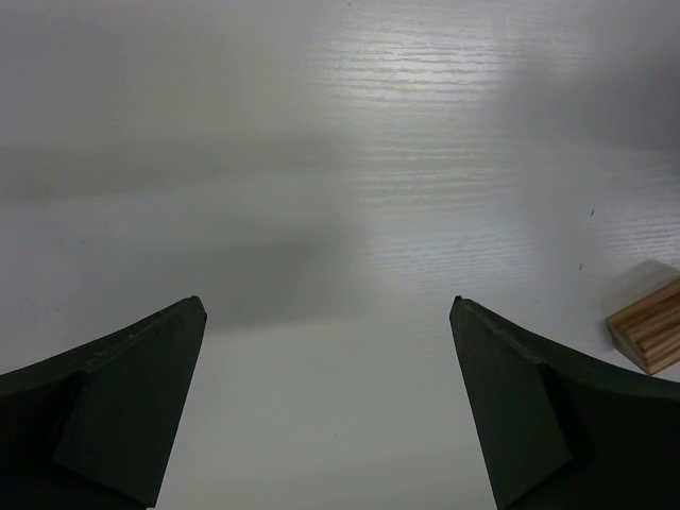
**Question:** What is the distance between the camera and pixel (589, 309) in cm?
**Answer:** 26.3

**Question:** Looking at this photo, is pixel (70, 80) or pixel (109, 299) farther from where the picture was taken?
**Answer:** pixel (109, 299)

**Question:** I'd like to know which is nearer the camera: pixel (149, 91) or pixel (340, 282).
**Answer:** pixel (149, 91)

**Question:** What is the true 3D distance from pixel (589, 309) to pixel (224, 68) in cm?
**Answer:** 25.2

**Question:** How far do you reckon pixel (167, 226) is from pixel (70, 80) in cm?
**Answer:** 7.2

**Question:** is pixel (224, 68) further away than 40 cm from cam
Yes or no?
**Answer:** no

